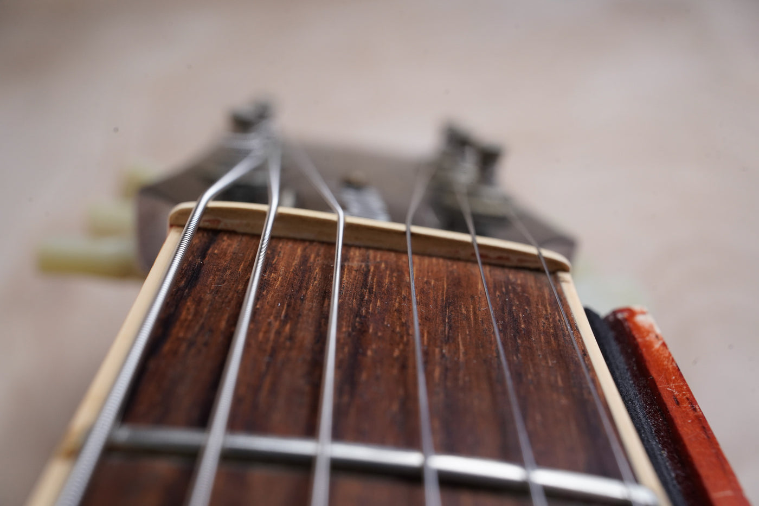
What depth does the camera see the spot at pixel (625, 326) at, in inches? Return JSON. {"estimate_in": 2.7}
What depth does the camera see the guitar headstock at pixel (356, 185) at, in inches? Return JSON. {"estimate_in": 3.7}
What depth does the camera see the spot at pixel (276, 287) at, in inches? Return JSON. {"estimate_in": 2.3}
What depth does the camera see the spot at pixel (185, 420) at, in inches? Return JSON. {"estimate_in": 1.8}
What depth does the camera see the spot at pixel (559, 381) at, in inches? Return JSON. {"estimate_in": 2.2}
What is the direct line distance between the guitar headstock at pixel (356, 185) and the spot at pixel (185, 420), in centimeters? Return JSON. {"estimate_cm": 5.5}
